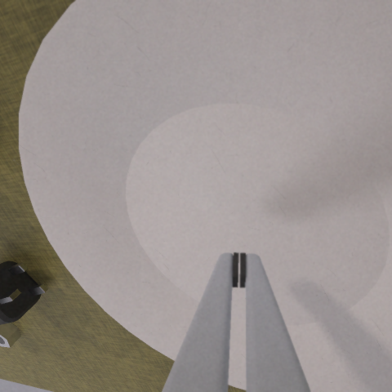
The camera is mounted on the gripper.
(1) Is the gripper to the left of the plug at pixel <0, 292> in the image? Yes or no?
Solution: No
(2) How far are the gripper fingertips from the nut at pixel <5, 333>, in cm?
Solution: The gap between the jaw tips and the nut at pixel <5, 333> is about 30.0 cm.
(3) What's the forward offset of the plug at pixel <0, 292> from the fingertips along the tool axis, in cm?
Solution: Depth-wise, along the approach, the plug at pixel <0, 292> lies in front of the fingers by 5.6 cm.
